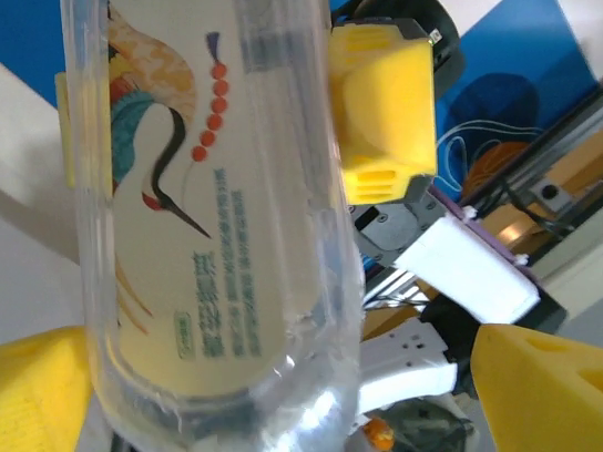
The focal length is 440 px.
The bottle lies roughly 1.4 in from the fingertips.
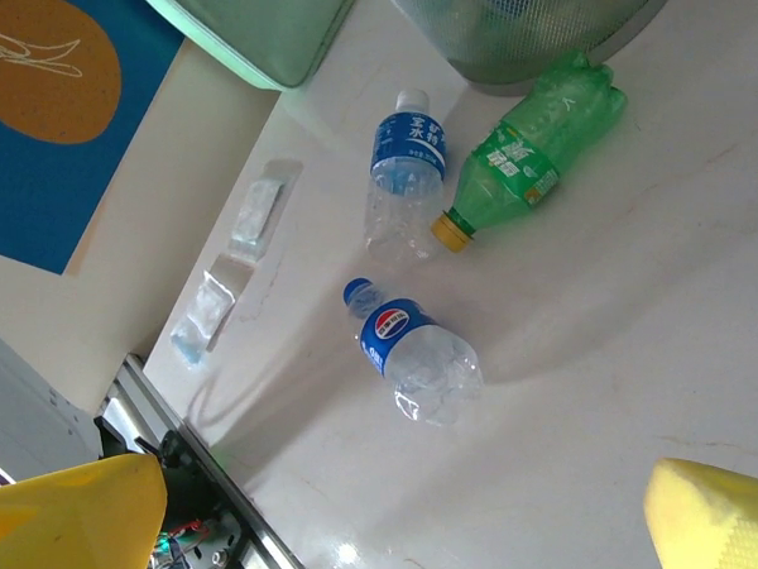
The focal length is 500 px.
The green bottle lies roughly 11.5 in from the fingertips.
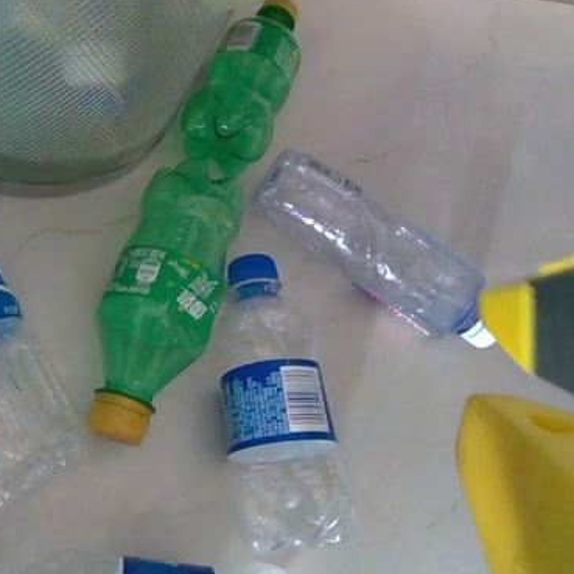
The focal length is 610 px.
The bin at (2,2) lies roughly 7.6 in from the fingertips.
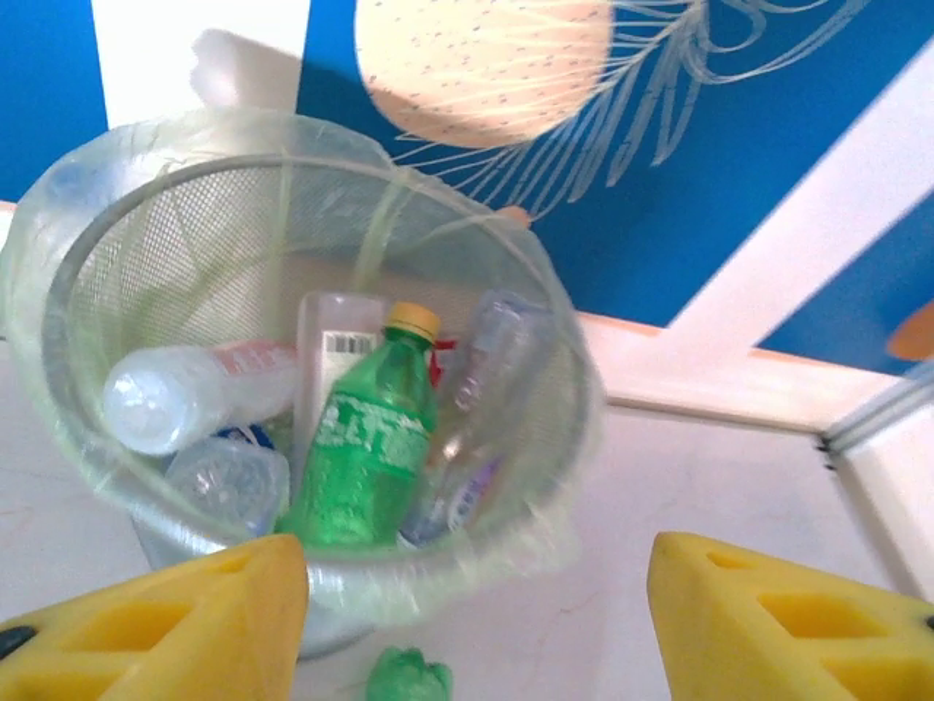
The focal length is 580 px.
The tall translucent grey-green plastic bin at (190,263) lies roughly 12.6 in from the fingertips.
